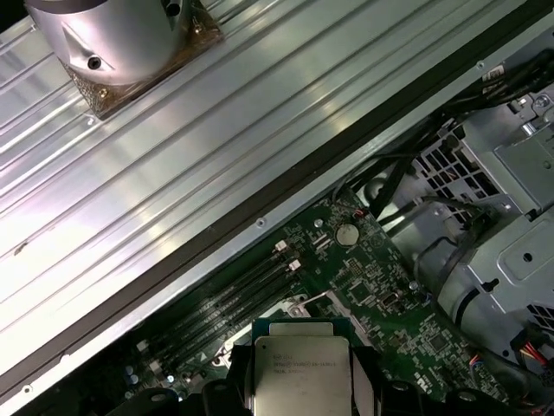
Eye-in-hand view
From the camera's viewpoint, the closer of the spot at (188, 366) and the spot at (196, 107) is the spot at (188, 366).
The Euclidean distance from the spot at (531, 321) to the spot at (119, 295) measures 34.9 cm.
The spot at (183, 316) lies at roughly 30.8 cm from the camera.
The camera is separated from the spot at (104, 208) by 35.2 cm.
The camera sees the spot at (531, 321) at a depth of 31.2 cm.
